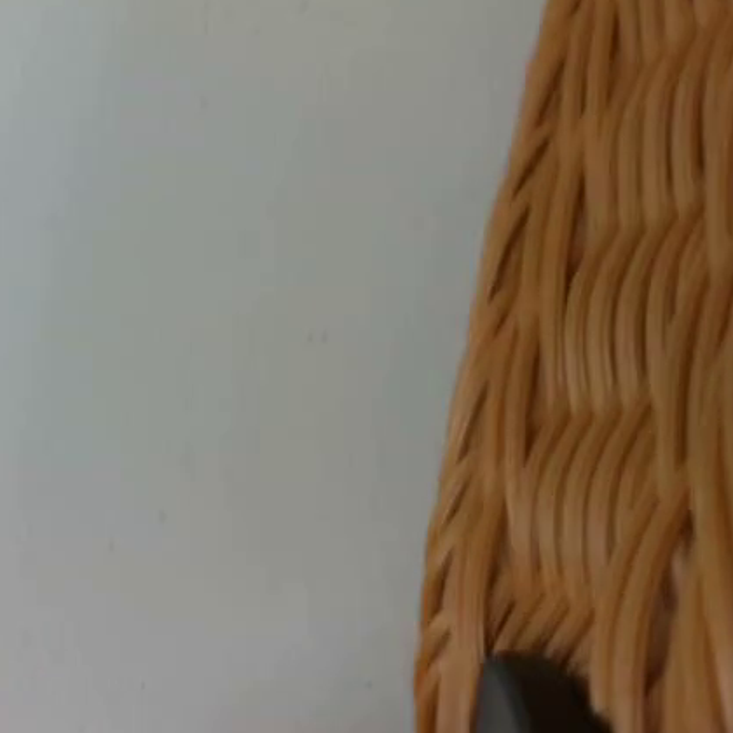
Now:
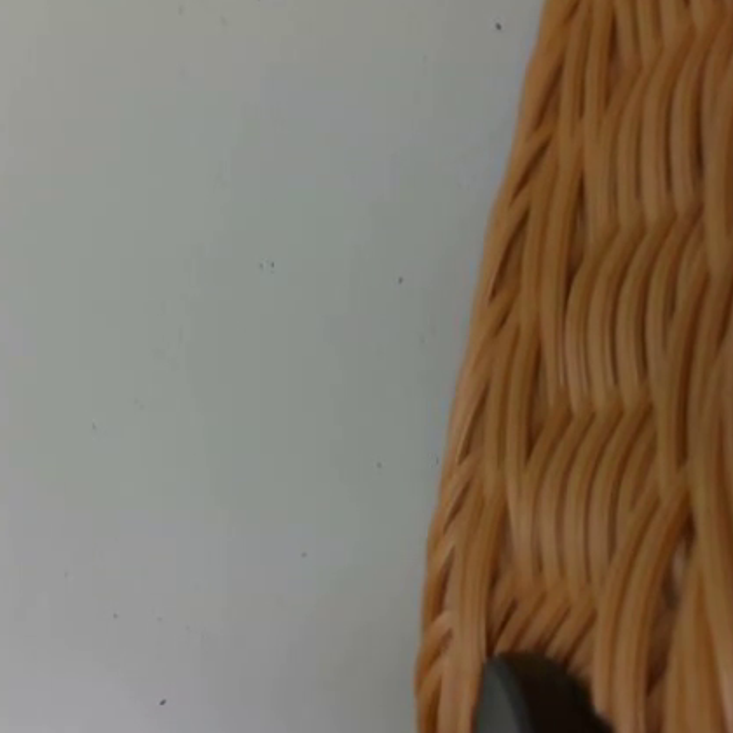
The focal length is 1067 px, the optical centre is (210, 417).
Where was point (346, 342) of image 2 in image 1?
[413, 428]
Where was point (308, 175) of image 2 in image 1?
[357, 234]
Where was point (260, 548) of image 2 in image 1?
[320, 685]
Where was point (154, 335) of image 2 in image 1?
[179, 438]
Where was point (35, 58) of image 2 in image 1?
[23, 123]
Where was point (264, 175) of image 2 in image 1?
[304, 238]
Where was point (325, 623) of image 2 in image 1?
out of view
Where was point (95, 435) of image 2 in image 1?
[111, 563]
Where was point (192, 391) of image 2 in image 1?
[228, 501]
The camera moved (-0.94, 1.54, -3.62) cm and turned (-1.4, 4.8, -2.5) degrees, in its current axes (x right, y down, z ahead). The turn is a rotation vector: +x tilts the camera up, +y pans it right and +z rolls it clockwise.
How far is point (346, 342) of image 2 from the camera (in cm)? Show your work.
In image 1: (413, 428)
Lens distortion: small
Corrected for the turn = (413, 428) rotated by (1.4, -4.8, 2.5) degrees = (322, 409)
Disparity in y = 409 - 342 = 67 px
Pixels from centre = 409 - 417 = -8 px
Depth = (focal length * move down - pixels from centre * move ahead) / disparity = (1067 * 1.54 - (-8) * (-3.62)) / 67 = (1643.18 - 28.96) / 67 = 1614.22 / 67 = 24.1 cm
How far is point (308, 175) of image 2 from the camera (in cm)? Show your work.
In image 1: (357, 234)
Lens distortion: small
Corrected for the turn = (357, 234) rotated by (1.4, -4.8, 2.5) degrees = (276, 213)
Disparity in y = 213 - 175 = 38 px
Pixels from centre = 213 - 417 = -204 px
Depth = (focal length * move down - pixels from centre * move ahead) / disparity = (1067 * 1.54 - (-204) * (-3.62)) / 38 = (1643.18 - 738.48) / 38 = 904.7 / 38 = 23.8 cm
